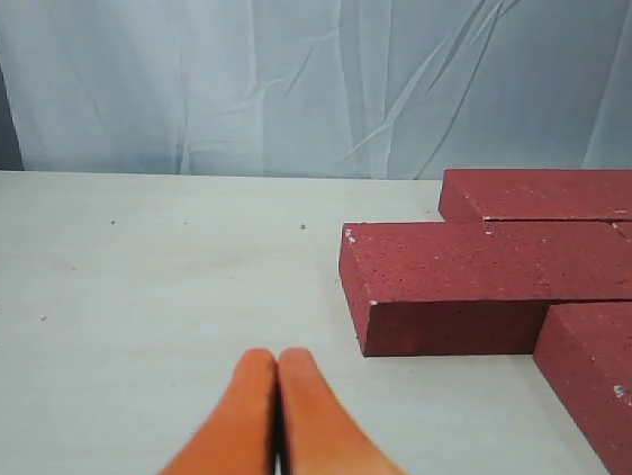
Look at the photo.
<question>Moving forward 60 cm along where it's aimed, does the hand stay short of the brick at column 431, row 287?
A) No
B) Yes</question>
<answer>A)</answer>
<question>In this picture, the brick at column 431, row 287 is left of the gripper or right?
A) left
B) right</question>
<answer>B)</answer>
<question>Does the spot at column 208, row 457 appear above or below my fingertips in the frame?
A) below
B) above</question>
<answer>A)</answer>
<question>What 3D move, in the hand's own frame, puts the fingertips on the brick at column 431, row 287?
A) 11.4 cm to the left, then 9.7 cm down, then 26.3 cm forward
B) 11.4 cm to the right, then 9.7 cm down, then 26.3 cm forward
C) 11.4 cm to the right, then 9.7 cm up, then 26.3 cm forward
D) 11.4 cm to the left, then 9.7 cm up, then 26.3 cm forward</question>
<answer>B)</answer>
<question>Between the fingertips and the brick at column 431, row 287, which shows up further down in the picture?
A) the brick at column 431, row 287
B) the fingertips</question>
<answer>B)</answer>
